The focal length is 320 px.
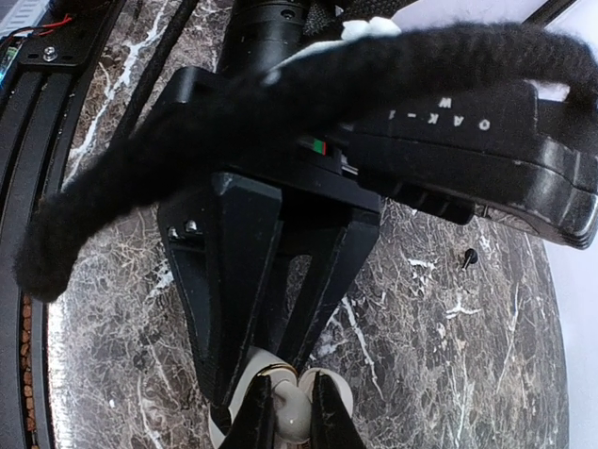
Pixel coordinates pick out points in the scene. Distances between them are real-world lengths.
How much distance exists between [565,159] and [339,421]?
0.232 ft

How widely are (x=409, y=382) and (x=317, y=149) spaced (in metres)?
0.238

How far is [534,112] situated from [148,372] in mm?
212

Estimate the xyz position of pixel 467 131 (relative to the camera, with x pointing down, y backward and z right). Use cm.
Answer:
(-1.5, -4.7, 2.8)

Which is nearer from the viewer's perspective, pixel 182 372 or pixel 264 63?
pixel 264 63

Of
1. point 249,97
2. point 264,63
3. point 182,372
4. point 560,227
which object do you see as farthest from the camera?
point 182,372

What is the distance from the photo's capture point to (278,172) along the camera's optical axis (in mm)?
91

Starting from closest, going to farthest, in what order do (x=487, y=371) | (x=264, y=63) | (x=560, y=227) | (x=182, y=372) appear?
(x=560, y=227) < (x=264, y=63) < (x=182, y=372) < (x=487, y=371)

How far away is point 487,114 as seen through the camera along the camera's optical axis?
44 millimetres

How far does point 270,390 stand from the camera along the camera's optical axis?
3.14 inches

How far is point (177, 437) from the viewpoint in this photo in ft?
0.527

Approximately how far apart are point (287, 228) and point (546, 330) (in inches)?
20.34

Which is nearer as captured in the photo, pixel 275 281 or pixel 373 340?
pixel 275 281

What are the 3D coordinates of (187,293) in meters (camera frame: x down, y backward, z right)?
(0.026, -0.115, -0.042)

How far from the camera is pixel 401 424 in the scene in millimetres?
232

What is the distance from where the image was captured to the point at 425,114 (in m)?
0.054

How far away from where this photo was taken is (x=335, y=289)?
4.49 inches

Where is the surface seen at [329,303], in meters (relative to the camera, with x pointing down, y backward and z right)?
(0.028, -0.114, 0.011)

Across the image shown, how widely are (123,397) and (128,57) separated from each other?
276mm

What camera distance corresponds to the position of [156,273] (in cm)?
19.4

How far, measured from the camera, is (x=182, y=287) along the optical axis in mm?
116

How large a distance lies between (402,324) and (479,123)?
25.6cm

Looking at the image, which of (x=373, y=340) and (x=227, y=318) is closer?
(x=227, y=318)
